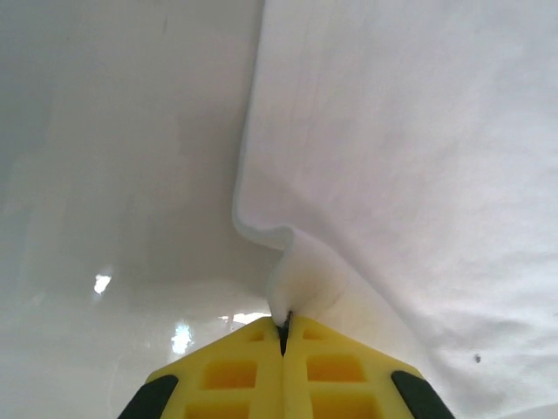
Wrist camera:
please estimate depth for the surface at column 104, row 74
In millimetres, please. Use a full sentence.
The z-distance from the camera to the surface at column 104, row 74 is 94mm.

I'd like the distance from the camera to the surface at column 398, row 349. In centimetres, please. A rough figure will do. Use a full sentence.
In camera coordinates, the surface at column 398, row 349 has a depth of 12cm.

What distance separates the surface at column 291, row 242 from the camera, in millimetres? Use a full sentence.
In camera coordinates, the surface at column 291, row 242 has a depth of 106mm.

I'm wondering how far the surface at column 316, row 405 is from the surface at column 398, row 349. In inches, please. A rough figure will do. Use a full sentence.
The distance of the surface at column 398, row 349 from the surface at column 316, row 405 is about 3in.

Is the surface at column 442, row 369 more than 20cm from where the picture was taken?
no

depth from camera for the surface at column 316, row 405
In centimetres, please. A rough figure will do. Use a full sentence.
From the viewpoint of this photo, the surface at column 316, row 405 is 6cm away.

